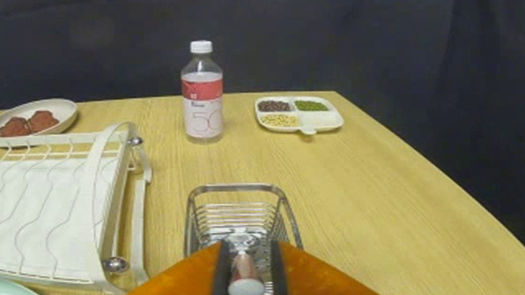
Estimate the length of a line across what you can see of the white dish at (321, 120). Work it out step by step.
Real span ≈ 15.8 cm
Edge pixels: (255, 115), (340, 115)
Span in pixels = 340 − 255 = 85 px
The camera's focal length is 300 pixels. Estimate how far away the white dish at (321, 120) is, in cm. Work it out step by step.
Depth = focal length × real span / span in pixels = 300 × 15.8 / 85 = 55.8 cm
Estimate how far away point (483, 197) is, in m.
0.63
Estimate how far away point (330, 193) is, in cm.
36.1
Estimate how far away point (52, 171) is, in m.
0.38
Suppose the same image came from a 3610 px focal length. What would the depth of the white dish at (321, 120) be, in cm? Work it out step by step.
Depth = focal length × real span / span in pixels = 3610 × 15.8 / 85 = 671.0 cm
